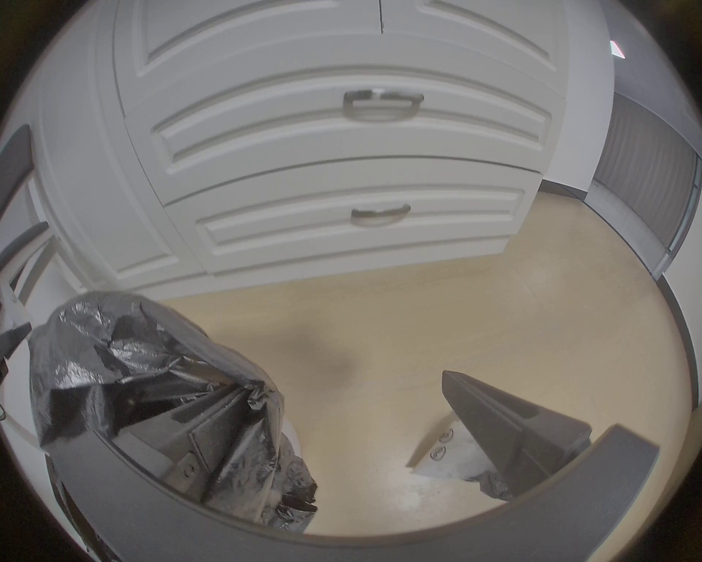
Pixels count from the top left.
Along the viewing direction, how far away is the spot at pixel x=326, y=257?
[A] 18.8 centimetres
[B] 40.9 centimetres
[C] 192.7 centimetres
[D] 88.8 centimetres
B
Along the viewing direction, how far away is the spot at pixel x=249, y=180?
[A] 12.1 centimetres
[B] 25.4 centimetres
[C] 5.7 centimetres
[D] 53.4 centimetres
B
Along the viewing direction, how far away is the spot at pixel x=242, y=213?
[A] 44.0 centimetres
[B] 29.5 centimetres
B
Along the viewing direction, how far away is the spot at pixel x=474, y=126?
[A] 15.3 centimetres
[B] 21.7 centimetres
B
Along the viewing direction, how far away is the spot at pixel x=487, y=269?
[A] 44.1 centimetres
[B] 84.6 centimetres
A
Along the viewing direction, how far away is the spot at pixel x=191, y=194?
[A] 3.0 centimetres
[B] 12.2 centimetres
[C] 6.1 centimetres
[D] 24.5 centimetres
D
